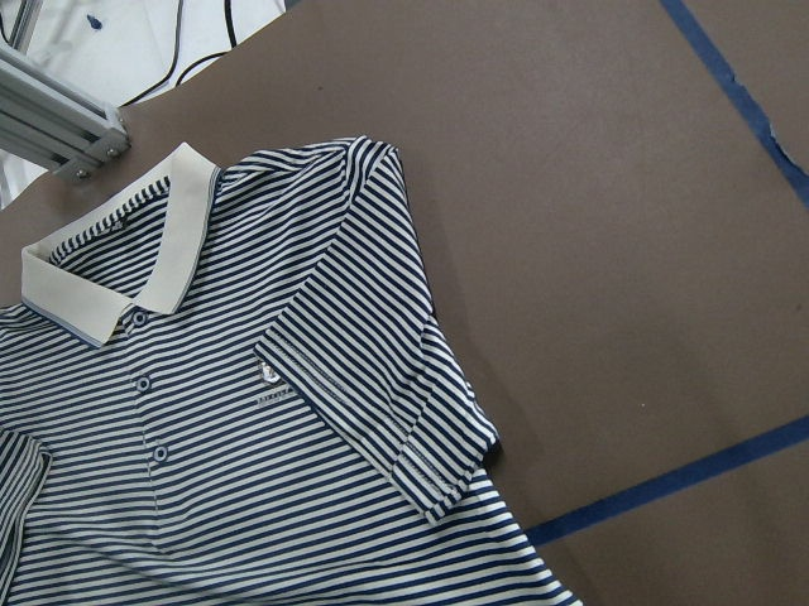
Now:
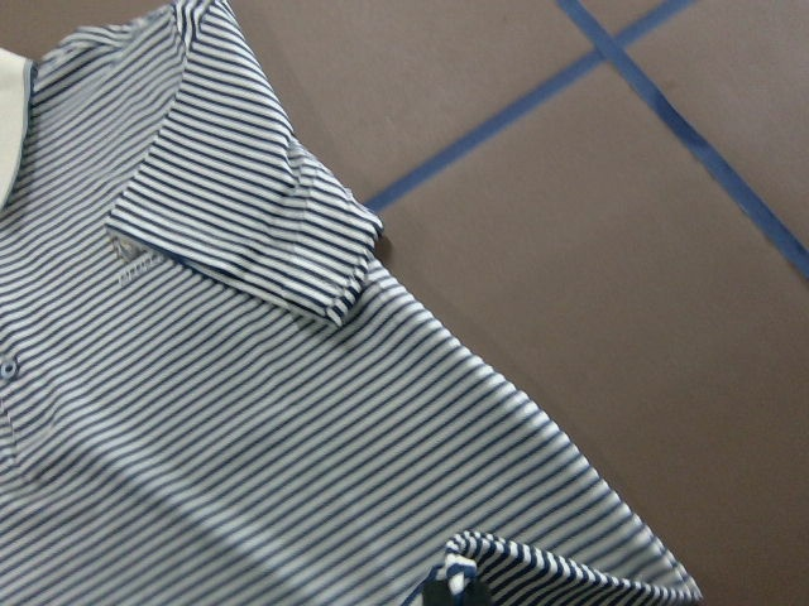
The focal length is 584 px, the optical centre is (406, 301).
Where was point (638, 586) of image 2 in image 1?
out of view
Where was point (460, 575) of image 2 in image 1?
out of view
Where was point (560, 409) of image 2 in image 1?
out of view
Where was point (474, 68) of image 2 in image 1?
[756, 356]
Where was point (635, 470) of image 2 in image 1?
out of view
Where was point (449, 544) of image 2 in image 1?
out of view
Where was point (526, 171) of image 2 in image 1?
out of view
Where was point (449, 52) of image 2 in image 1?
[725, 327]
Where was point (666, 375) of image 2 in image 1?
out of view
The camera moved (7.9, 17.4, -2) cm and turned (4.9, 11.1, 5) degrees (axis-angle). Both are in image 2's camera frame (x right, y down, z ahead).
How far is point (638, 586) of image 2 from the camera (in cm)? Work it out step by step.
Match in image 1: out of view, so can't triangulate
Depth by eye ≈ 22.3 cm
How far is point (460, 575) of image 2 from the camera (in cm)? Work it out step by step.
Match in image 1: out of view, so can't triangulate
Depth by eye ≈ 14.9 cm
